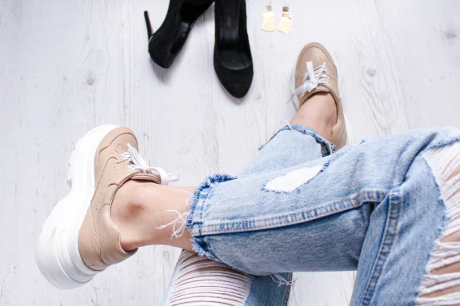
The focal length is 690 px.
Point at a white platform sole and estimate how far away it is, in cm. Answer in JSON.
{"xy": [71, 219], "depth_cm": 102.8}
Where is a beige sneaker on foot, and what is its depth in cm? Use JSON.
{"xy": [89, 207], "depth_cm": 103.3}
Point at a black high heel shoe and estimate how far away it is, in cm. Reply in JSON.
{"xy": [232, 39], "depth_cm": 136.0}
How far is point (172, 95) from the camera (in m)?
1.33
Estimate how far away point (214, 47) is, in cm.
138.0
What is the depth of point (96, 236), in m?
0.99
